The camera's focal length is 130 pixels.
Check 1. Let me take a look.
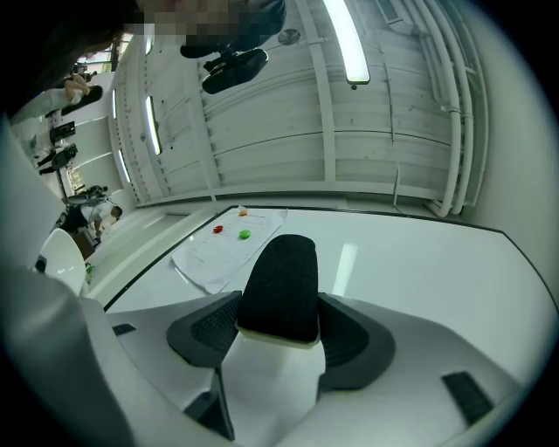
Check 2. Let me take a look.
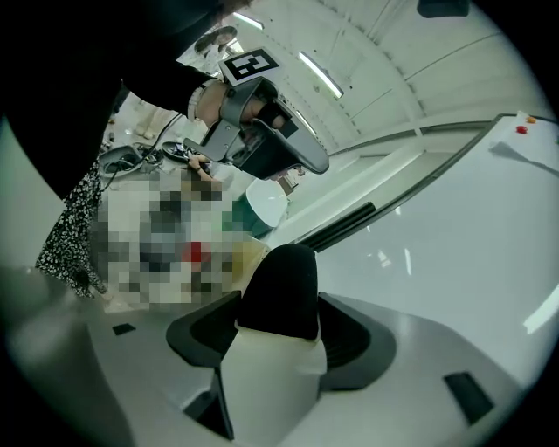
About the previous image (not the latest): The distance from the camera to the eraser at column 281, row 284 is 10.0 centimetres.
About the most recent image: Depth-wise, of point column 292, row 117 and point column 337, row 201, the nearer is point column 292, row 117.
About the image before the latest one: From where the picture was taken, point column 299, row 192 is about 156.1 centimetres away.
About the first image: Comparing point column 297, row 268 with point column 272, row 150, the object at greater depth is point column 272, row 150.
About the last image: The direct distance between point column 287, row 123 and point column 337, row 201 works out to 148.7 centimetres.
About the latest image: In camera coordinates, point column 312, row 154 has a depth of 14.8 centimetres.
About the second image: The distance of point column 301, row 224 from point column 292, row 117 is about 160.8 centimetres.
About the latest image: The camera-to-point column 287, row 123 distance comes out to 12.7 centimetres.
